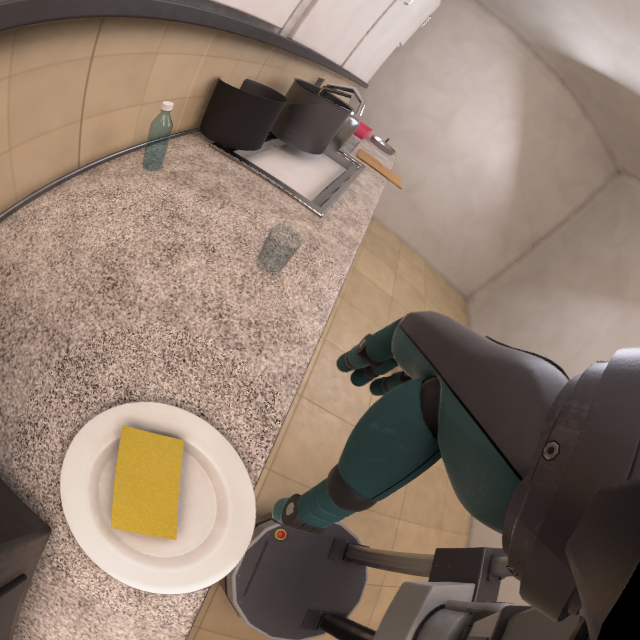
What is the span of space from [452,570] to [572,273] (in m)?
2.92

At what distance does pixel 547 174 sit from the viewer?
207.7 cm

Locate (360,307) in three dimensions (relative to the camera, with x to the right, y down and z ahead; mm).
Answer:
(321, -99, 2163)

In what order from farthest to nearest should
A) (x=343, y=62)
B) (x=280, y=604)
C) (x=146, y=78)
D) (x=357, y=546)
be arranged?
(x=343, y=62) > (x=357, y=546) > (x=280, y=604) > (x=146, y=78)

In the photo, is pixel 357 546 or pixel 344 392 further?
pixel 344 392

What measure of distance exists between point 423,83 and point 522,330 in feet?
9.16

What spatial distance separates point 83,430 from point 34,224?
0.42 m

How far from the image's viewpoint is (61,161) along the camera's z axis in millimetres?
334

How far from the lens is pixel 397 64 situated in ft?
6.28

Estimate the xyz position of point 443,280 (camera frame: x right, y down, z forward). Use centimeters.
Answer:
(168.5, -53.9, 347.7)

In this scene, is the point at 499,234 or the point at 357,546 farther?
the point at 499,234

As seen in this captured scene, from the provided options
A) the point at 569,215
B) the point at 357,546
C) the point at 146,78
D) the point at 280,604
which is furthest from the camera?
the point at 569,215

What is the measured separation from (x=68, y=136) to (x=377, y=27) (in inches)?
69.59

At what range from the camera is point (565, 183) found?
2025mm

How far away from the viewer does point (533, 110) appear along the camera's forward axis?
5.523 feet

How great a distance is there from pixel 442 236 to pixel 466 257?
0.44 m

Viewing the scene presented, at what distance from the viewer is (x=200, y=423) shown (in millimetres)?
326

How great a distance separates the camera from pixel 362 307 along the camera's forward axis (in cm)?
217.7

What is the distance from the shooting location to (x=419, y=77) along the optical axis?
1949 mm

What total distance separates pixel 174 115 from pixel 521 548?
3.188 feet

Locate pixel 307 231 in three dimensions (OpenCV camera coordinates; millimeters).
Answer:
(-34, -238, 716)

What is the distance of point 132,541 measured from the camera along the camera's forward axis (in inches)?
7.88

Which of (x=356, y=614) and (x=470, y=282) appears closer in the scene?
(x=356, y=614)
